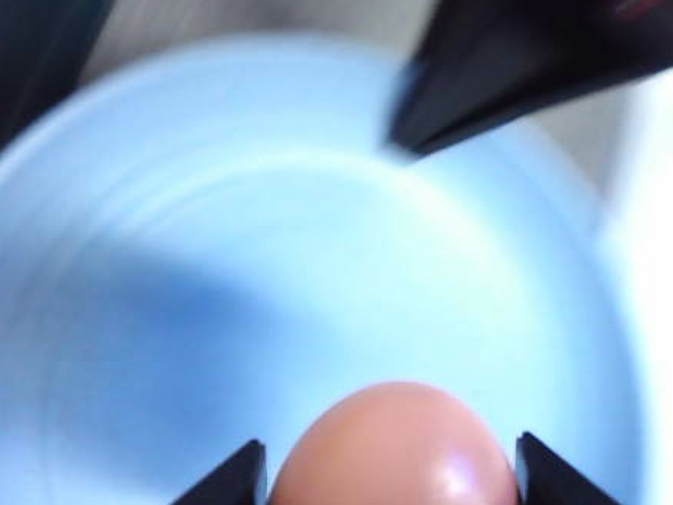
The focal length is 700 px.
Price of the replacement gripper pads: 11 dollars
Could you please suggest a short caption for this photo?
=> Gripper holding a rounded object over a plate
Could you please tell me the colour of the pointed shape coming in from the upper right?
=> The pointed shape is mostly black.
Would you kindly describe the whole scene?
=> A large, light blue round plate fills most of the blurry view, with a darker blue shadow on its left side. At the bottom, a smooth, shiny orange-pink rounded object sits between two dark gripper tips. A dark pointed shape reaches in from the upper right, and there is a bright white area along the right edge.
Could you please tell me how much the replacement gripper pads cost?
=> The replacement gripper pads cost 11 dollars.
From the camera's viewpoint, is the surface at column 672, row 36 closer in than the surface at column 62, row 48?
=> Yes.
At what distance from the camera does the plate at column 121, row 349 appear? (in cm)
=> 22.4 cm.
